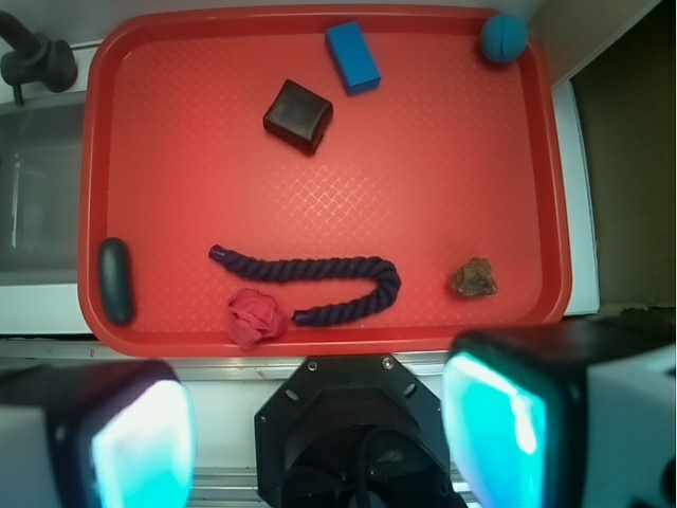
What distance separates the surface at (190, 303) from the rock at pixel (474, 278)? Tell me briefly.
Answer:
Around 0.231m.
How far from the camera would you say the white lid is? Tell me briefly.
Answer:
I don't see the white lid anywhere in the frame.
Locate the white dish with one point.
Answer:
I can't spot any white dish.
